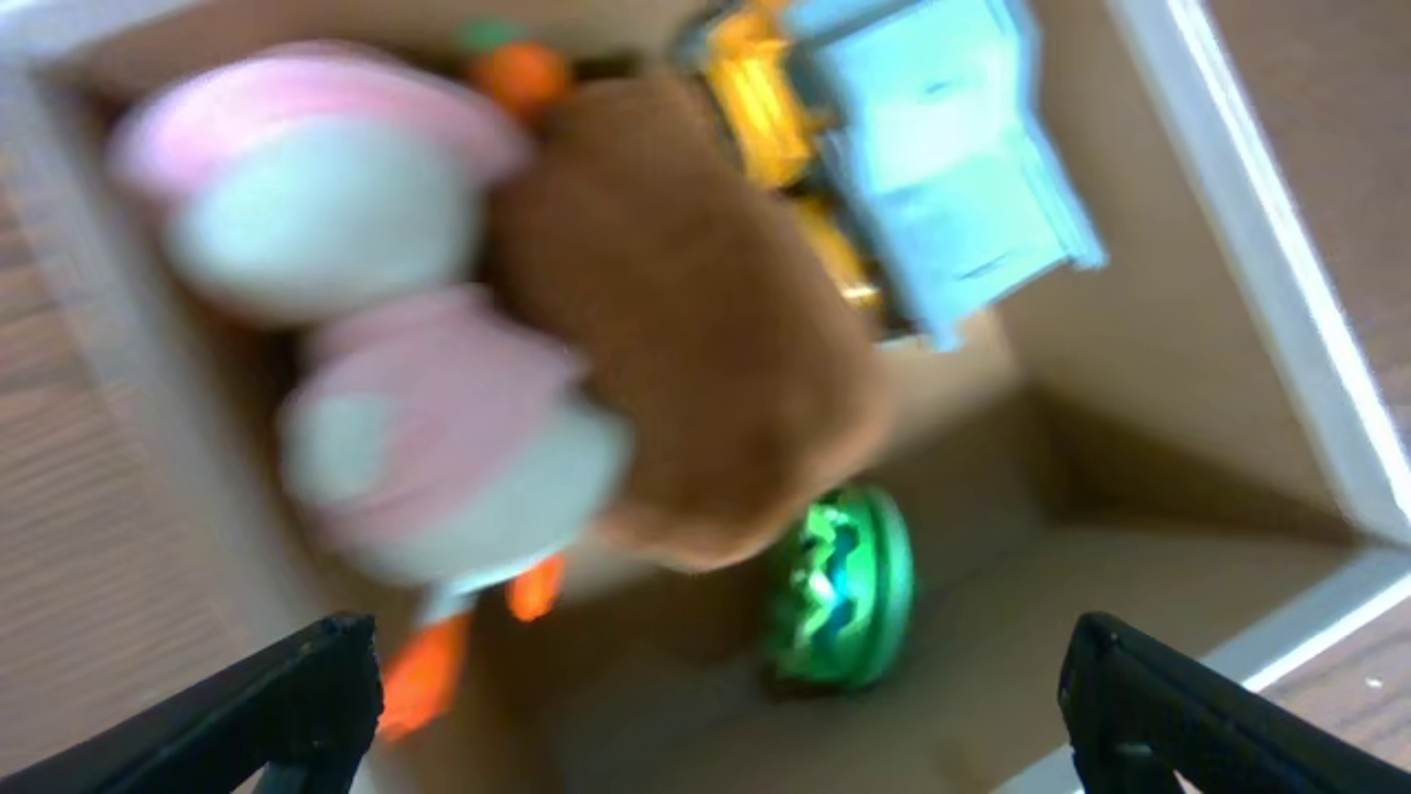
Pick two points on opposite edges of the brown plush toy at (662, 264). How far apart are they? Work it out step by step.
Actual span ~ 10.3 cm
Endpoints: (586, 87), (778, 535)
Apparent span = sqrt((778 - 586)**2 + (535 - 87)**2) = 487 px
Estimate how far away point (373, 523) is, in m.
0.122
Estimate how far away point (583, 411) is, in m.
0.133
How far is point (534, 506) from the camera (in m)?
0.133
